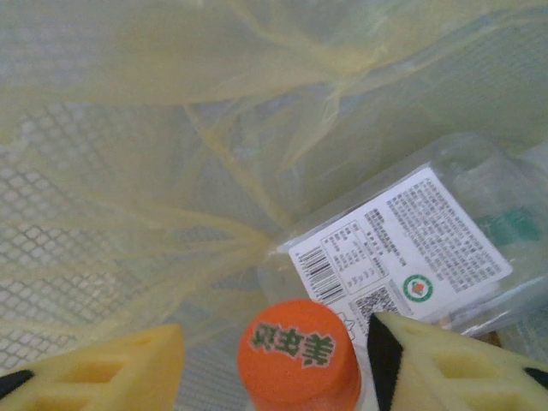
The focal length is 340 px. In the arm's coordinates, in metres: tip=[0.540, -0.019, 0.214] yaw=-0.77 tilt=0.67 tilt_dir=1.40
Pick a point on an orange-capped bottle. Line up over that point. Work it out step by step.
Orange-capped bottle: pixel (297, 363)
Spot straight below the gripper: (276, 329)
Error right in the picture ~ 0.008 m
Error up in the picture ~ -0.008 m
Picture right, in the arm's axes = (cos(yaw), sin(yaw)) = (cos(-0.77), sin(-0.77)) = (0.718, -0.696)
Picture up, in the arm's axes = (-sin(yaw), cos(yaw)) = (0.696, 0.718)
Move = error right * picture right + error up * picture up = 0.008 * (0.718, -0.696) + (-0.008) * (0.696, 0.718) = (0.000, -0.011) m
New position = tip + move = (0.540, -0.019) + (0.000, -0.011) = (0.540, -0.030) m
Distance to move = sqrt(0.000**2 + (-0.011)**2) = 0.011 m
Lined up already (within 0.02 m)? 0.011 < 0.02, so yes
